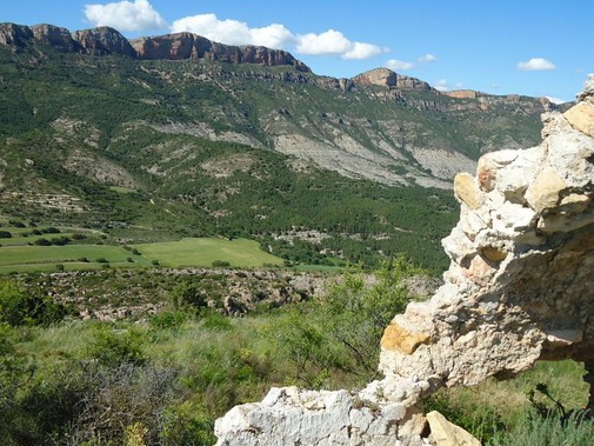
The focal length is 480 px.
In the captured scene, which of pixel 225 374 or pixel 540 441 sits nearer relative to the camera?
pixel 540 441

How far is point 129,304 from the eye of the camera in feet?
119

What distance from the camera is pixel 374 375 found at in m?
8.37

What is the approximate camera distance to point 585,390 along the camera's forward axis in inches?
361

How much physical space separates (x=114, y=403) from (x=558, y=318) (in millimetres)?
5715

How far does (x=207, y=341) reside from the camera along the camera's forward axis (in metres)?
11.6

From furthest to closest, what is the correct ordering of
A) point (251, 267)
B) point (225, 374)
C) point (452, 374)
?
point (251, 267)
point (225, 374)
point (452, 374)

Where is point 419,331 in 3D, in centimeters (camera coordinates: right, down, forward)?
(149, 131, 595)

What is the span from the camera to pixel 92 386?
6.85 m

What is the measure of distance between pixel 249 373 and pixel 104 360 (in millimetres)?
2671

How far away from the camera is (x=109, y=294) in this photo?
39.8 m

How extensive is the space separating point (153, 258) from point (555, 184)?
209ft

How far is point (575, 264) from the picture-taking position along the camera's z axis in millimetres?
5493

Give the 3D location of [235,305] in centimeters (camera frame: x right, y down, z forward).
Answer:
(-453, 608, 3604)

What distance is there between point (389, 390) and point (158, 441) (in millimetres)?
3089

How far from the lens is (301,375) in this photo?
9565mm

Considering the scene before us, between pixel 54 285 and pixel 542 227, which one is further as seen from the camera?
pixel 54 285

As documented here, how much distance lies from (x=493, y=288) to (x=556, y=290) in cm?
82

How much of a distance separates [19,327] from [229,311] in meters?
20.3

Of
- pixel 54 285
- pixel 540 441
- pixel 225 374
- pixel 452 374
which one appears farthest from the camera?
pixel 54 285

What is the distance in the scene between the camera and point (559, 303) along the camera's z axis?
5.65 m

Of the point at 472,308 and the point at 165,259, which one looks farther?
the point at 165,259

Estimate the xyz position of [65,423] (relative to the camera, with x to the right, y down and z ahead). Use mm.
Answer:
(-3104, 2675, 6550)
